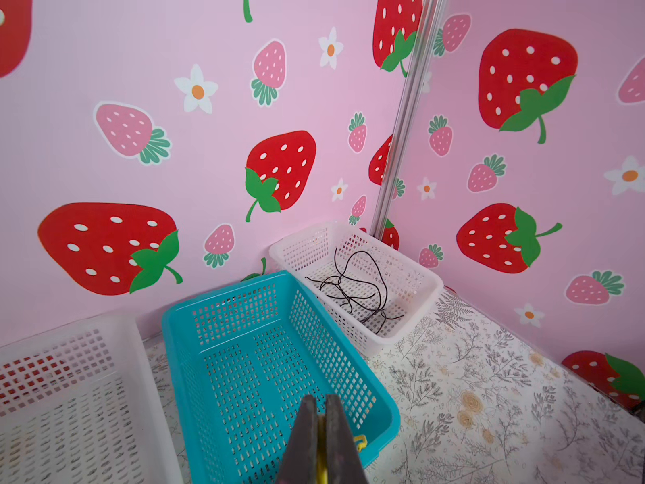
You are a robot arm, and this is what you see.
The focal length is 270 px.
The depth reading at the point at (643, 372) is 0.542 m.
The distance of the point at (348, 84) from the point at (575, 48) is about 0.411 m.
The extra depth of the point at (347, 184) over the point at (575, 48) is 0.268 m.
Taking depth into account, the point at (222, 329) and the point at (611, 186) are 0.782 m apart.
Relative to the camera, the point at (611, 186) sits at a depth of 0.508 m.
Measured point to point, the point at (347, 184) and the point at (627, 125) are 0.544 m apart.
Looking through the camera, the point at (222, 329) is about 0.533 m away.
